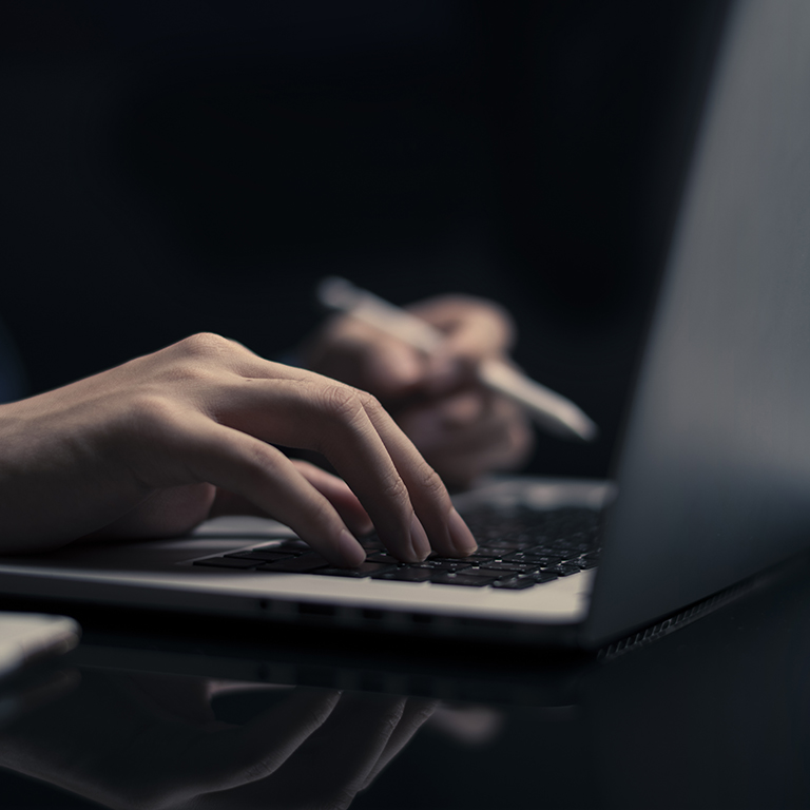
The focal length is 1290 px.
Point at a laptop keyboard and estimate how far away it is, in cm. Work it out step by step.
Location: (492, 565)
Edges: (194, 562), (599, 543)
Apparent size = √((599 − 194)² + (562 − 543)²) = 405 px
Actual size ≈ 10.2 cm
Distance from the camera = focal length × actual size / apparent size = 1290 × 10.2 / 405 = 32.5 cm
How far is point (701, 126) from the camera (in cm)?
24.7
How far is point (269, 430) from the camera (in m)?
0.307
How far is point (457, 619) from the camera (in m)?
0.255
